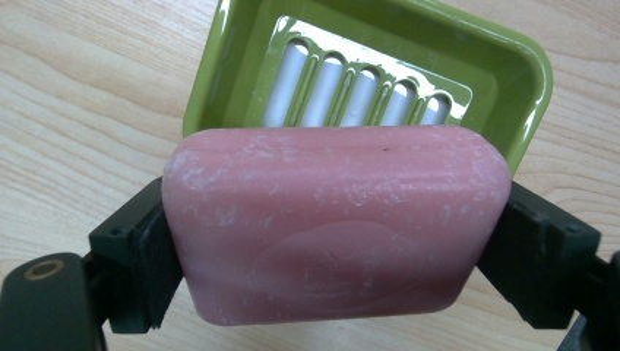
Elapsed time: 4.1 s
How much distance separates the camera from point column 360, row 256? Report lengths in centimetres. 6.8 cm
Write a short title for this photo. Gripper at Work
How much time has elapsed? 4.1 s
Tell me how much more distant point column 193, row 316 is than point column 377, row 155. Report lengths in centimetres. 11.2 cm
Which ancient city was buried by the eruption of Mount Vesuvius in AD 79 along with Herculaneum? Pompeii
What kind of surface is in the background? It is a light surface with a wood-grain pattern.
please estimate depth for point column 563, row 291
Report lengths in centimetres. 6.4 cm
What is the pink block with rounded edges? A bar of soap
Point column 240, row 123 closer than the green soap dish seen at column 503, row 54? nope
